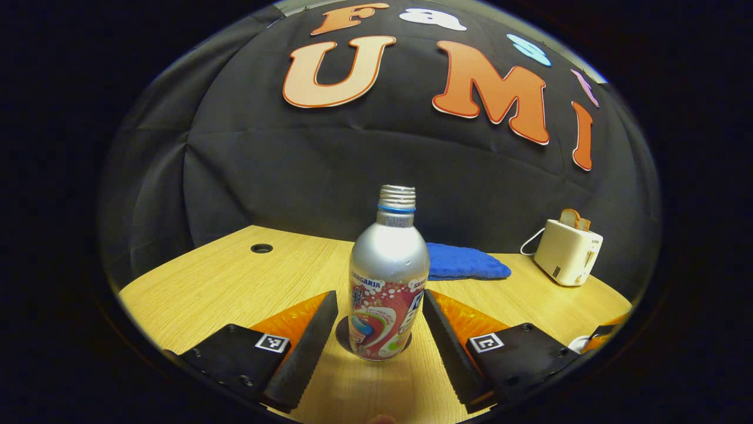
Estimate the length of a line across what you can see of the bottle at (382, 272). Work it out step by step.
Real size ≈ 5.2 cm
Opposite edges: (349, 271), (428, 274)
Apparent size = sqrt((428 - 349)^2 + (274 - 271)^2) = 79 px
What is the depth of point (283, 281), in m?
0.27
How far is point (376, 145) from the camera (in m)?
0.37
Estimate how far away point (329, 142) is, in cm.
37.4
